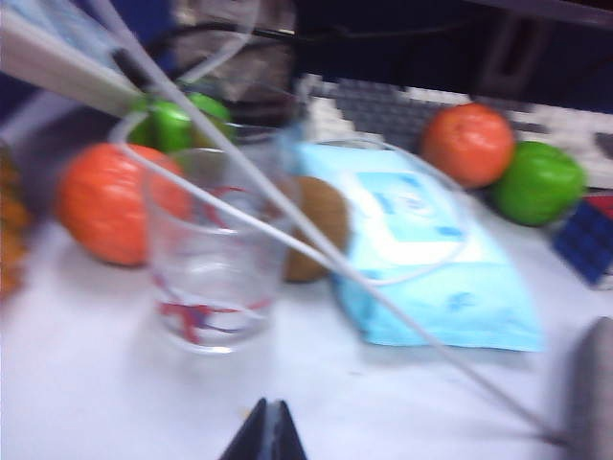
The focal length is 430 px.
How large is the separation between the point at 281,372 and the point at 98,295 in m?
0.12

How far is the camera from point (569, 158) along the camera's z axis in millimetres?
405

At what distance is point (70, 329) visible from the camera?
9.62 inches

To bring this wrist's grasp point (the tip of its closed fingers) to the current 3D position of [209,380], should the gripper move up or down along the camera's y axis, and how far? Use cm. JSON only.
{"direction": "down", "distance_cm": 4.2}

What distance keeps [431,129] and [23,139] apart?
1.193 feet

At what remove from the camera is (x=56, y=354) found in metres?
0.23

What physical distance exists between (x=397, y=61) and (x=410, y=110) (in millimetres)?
101

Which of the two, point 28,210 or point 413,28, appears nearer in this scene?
point 28,210

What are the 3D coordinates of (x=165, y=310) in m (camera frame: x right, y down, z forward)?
(-0.081, 0.043, 0.237)

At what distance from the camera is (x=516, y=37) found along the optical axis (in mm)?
516

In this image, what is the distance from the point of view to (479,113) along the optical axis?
38.1 centimetres

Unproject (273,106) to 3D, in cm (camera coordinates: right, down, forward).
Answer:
(-4.5, -13.5, 47.2)

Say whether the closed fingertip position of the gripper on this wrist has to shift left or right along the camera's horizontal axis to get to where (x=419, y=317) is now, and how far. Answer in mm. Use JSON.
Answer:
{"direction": "right", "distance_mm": 70}

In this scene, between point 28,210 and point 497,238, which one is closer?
point 28,210

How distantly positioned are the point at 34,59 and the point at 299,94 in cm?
28.0

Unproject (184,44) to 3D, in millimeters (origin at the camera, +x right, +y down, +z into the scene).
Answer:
(-127, -182, 427)

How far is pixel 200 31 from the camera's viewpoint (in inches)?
15.52

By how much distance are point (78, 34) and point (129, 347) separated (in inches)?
9.48

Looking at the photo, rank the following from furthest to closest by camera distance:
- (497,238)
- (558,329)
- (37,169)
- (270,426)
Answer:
1. (497,238)
2. (37,169)
3. (558,329)
4. (270,426)

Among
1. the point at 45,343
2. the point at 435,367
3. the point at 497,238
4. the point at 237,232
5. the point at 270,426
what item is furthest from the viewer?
the point at 497,238

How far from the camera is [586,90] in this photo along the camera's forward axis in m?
0.60

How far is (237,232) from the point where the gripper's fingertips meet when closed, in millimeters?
112

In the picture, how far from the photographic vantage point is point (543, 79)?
573mm

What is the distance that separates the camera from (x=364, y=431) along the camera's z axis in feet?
0.74

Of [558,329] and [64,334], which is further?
[558,329]

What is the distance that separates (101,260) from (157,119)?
110mm

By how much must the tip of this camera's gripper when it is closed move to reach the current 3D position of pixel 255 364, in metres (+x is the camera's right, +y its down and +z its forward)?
(-0.024, 0.038, 0.152)
